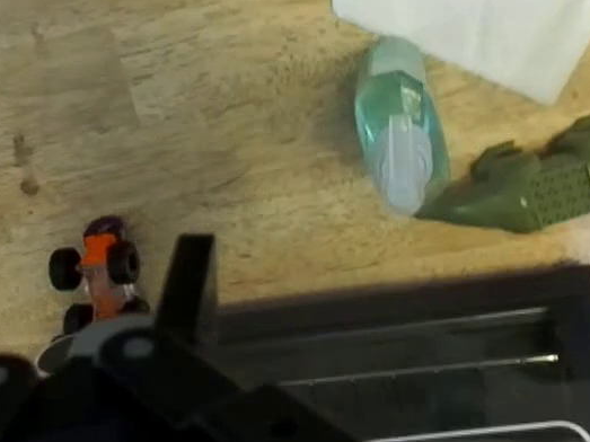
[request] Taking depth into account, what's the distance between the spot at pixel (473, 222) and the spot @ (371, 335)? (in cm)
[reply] 9.2
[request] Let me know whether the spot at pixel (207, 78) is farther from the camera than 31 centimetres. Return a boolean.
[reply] True
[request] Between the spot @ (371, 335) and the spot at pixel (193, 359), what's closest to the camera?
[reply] spot at pixel (193, 359)
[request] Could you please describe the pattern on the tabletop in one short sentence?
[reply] The tabletop has a light brown wood grain with some darker marks.
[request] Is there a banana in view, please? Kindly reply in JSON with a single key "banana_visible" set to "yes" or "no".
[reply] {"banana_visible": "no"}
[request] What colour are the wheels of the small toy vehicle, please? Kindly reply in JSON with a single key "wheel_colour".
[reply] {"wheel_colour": "black"}
